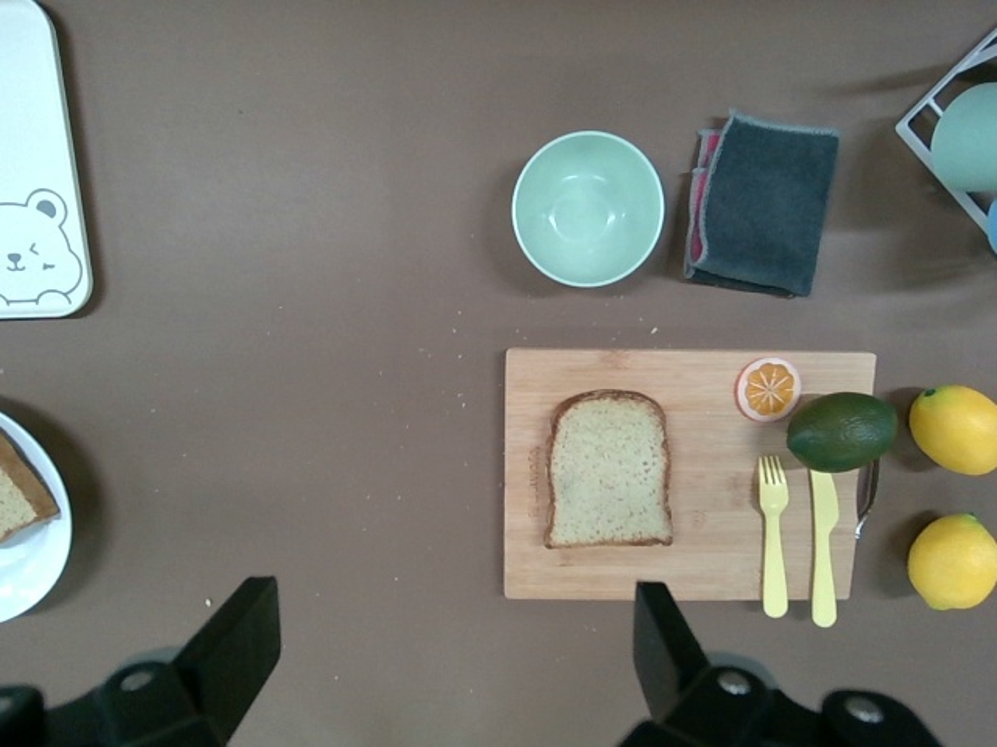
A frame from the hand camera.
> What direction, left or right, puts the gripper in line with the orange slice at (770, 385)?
right
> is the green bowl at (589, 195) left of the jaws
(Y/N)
N
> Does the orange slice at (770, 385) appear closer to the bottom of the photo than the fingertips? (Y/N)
N
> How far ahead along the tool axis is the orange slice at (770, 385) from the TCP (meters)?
0.366 m
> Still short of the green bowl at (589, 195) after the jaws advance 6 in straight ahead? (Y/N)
Y
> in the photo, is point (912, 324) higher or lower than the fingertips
higher
